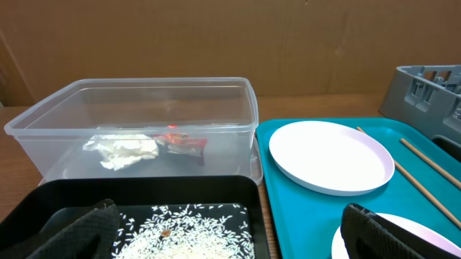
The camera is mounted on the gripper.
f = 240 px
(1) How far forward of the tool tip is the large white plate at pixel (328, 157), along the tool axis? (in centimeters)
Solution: Approx. 25.4cm.
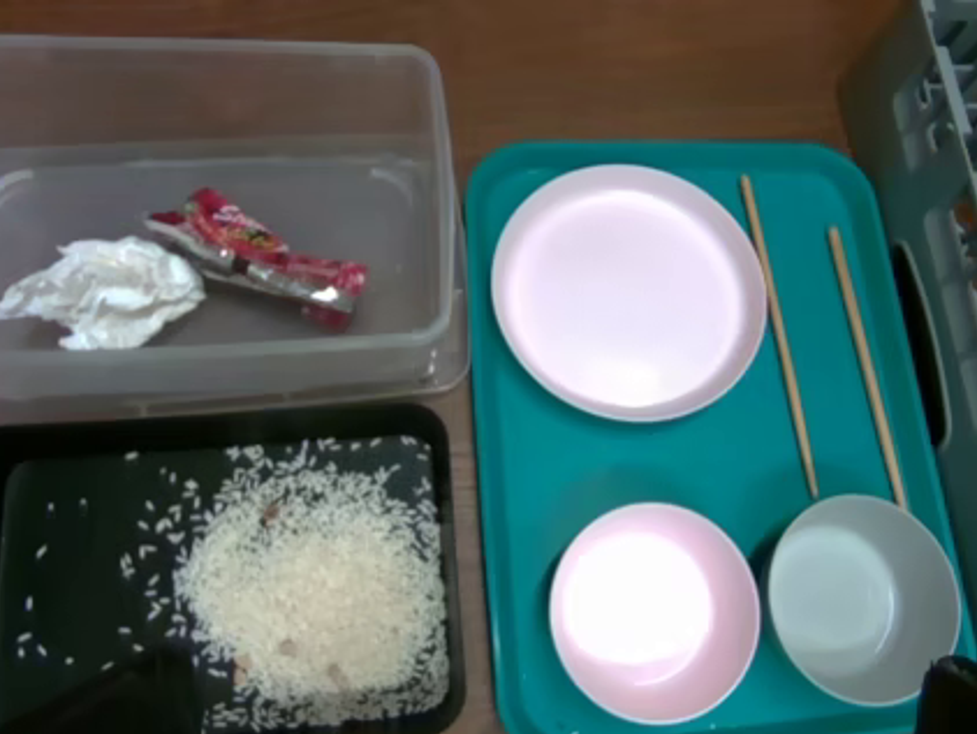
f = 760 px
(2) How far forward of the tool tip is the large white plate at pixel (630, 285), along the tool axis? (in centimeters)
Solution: Approx. 43.3cm.
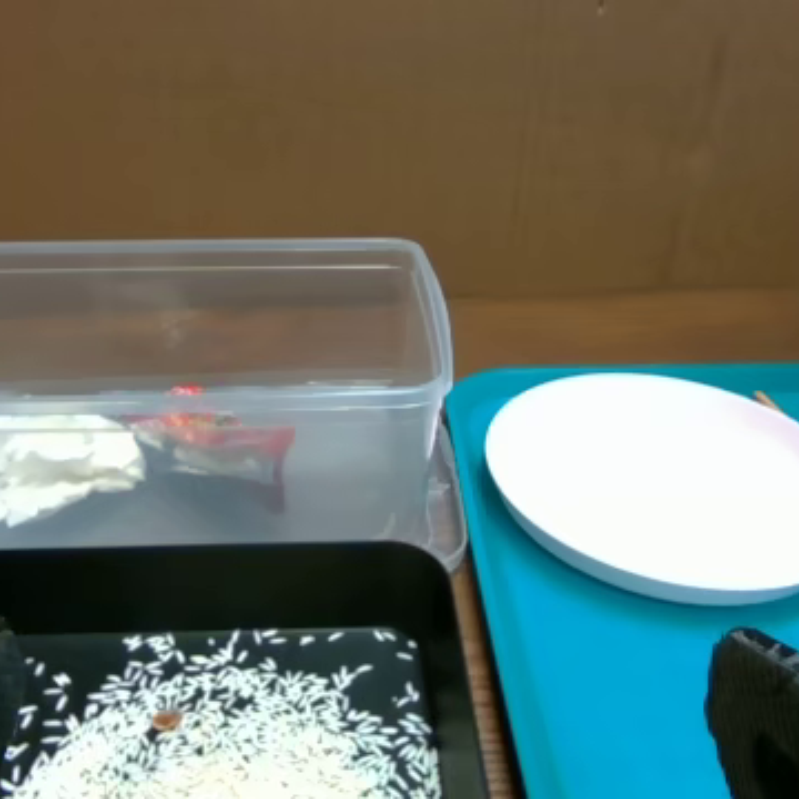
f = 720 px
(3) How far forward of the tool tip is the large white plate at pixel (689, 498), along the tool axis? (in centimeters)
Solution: Approx. 24.4cm.
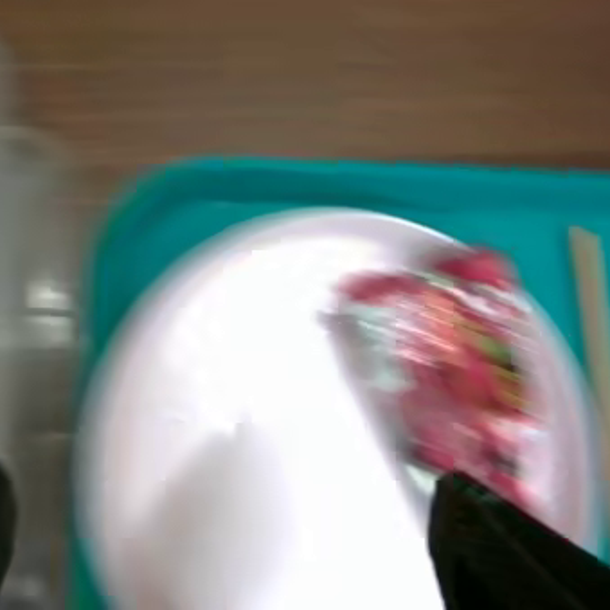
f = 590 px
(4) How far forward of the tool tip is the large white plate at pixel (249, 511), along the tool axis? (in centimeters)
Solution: Approx. 9.0cm.
